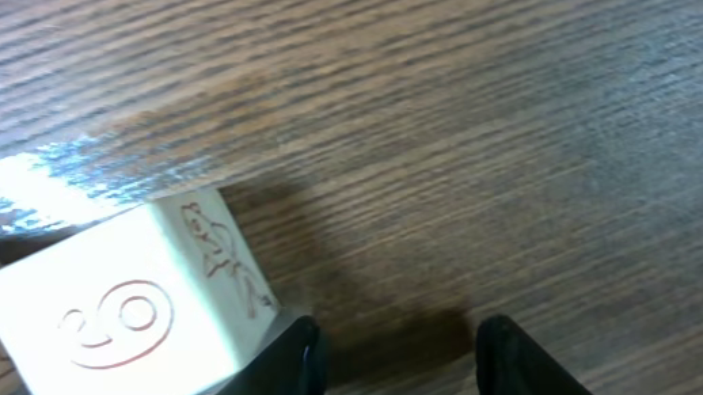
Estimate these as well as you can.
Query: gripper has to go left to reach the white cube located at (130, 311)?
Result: Yes
